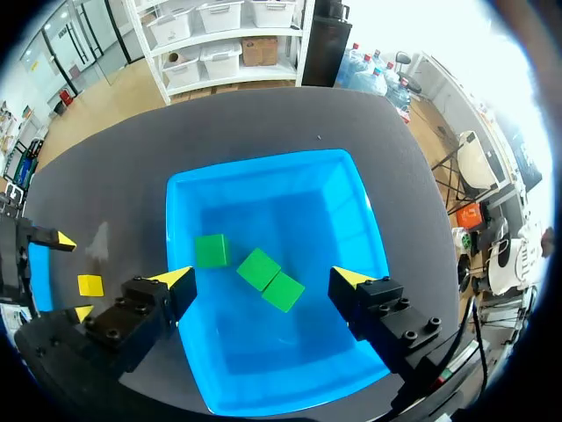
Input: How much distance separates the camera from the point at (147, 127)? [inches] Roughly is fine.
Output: roughly 10 inches
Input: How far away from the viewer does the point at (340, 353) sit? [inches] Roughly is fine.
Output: roughly 6 inches
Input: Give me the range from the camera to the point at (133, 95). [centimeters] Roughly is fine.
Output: roughly 138 centimeters
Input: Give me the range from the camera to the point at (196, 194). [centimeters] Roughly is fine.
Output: roughly 17 centimeters
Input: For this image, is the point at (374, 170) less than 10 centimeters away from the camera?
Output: no
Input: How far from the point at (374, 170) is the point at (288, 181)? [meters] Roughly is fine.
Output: roughly 0.15 meters
